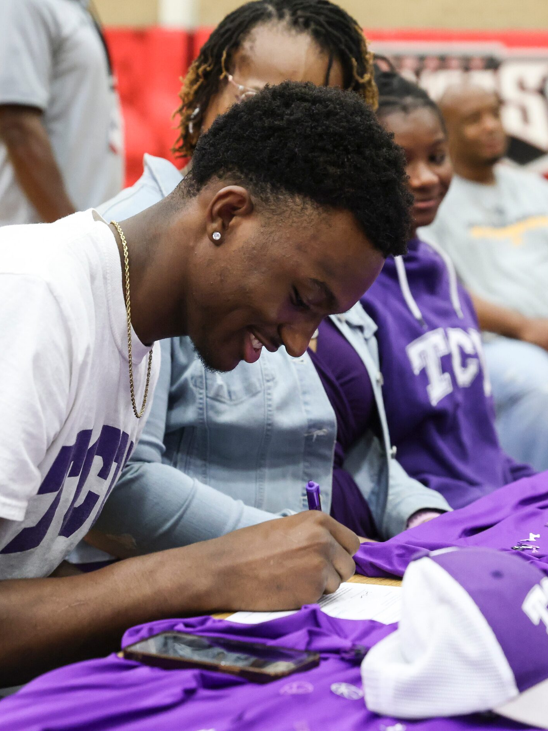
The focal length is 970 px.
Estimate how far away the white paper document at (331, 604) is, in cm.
116.4
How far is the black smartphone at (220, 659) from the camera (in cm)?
97.1
